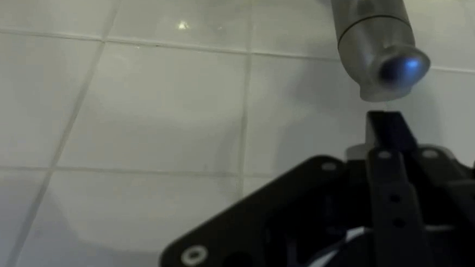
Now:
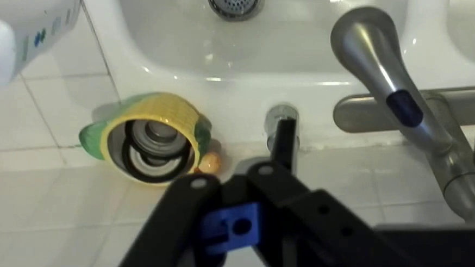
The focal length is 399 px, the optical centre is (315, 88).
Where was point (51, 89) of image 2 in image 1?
out of view
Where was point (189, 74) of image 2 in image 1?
out of view
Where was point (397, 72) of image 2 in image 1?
out of view
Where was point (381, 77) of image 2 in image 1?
out of view
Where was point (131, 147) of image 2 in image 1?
out of view
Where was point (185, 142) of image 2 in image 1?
out of view
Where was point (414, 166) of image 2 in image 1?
[314, 10]
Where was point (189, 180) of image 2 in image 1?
on the gripper
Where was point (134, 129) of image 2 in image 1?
out of view
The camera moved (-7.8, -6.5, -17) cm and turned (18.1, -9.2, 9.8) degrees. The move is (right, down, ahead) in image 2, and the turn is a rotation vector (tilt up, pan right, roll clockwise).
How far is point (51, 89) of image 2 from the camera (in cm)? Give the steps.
In image 1: out of view, so can't triangulate
Depth ≈ 52.6 cm
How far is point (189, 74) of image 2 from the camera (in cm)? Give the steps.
In image 1: out of view, so can't triangulate
Depth ≈ 51.9 cm
